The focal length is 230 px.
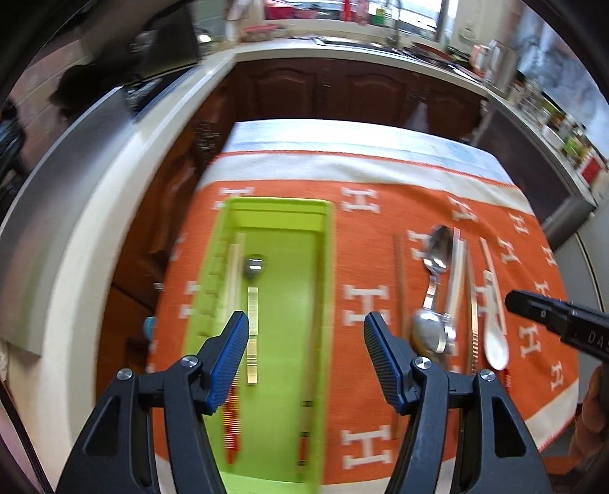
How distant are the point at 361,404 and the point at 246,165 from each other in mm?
364

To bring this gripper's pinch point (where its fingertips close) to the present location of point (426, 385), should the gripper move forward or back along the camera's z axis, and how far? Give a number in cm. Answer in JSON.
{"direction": "back", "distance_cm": 6.8}

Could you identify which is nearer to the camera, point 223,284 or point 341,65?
point 223,284

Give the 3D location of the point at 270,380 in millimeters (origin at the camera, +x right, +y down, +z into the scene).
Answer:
(-33, 118, 200)

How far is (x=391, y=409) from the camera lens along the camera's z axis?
7.29 inches

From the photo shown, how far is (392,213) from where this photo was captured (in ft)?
1.006

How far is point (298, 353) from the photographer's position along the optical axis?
0.703 feet

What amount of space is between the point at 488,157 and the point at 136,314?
0.813 metres

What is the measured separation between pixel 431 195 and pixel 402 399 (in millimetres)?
336

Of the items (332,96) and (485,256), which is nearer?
(485,256)

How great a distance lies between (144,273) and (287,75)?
2.614 ft

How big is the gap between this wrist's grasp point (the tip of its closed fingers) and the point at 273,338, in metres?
0.106

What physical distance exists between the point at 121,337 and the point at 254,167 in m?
0.320

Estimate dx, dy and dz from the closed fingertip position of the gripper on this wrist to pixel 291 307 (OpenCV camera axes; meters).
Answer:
(-0.014, 0.017, 0.107)

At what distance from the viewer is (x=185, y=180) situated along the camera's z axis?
1.370 ft

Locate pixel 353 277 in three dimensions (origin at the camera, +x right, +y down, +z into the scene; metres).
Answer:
(0.054, 0.023, 0.258)

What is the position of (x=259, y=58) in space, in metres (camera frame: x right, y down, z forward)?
(-0.159, -0.698, 0.590)

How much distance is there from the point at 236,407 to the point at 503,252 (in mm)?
424

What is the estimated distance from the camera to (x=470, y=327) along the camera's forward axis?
22.1 cm

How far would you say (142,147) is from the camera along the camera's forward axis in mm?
244

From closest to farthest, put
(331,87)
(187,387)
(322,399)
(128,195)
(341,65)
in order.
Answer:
(187,387)
(322,399)
(128,195)
(341,65)
(331,87)

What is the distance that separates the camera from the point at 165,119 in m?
0.283

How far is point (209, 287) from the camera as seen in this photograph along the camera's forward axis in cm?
20.5

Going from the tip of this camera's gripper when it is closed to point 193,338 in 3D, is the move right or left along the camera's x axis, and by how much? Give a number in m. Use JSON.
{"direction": "left", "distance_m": 0.095}

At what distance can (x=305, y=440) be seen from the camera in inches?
6.73

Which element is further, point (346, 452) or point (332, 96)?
point (332, 96)

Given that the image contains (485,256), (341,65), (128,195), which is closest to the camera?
(128,195)
